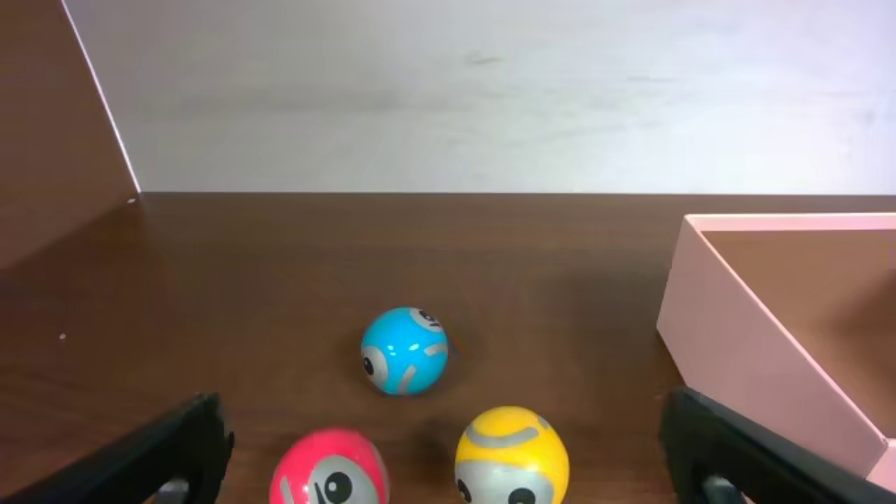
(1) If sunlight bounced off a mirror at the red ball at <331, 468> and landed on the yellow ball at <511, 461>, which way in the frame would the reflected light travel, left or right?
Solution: right
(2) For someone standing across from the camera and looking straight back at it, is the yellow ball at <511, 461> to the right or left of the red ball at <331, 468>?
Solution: left
